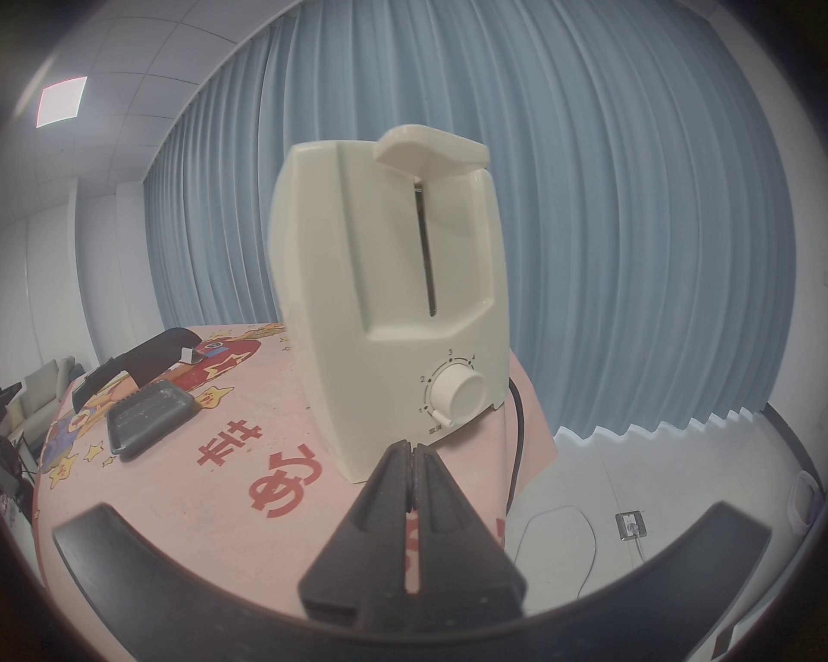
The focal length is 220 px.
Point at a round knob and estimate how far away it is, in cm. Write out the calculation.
Pixel: (458, 389)
Edge pixels: (434, 417), (479, 372)
Apparent span = √((479 − 434)² + (417 − 372)²) = 64 px
Physical span ≈ 3.3 cm
Distance from the camera = focal length × physical span / apparent span = 220 × 3.3 / 64 = 11.3 cm
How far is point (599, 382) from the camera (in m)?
0.807
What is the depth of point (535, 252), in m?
0.760
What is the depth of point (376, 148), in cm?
7.8
